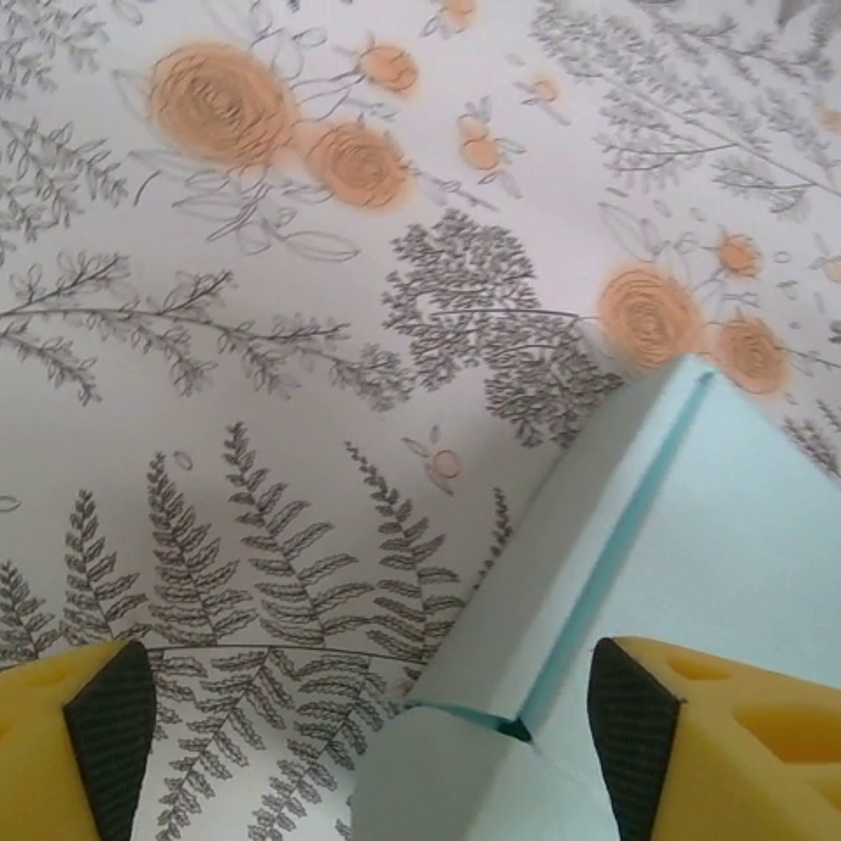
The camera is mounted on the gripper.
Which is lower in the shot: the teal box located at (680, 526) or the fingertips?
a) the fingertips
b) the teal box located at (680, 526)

a) the fingertips

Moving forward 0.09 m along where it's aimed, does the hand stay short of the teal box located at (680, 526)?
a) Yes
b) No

b) No

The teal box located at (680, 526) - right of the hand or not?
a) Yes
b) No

a) Yes

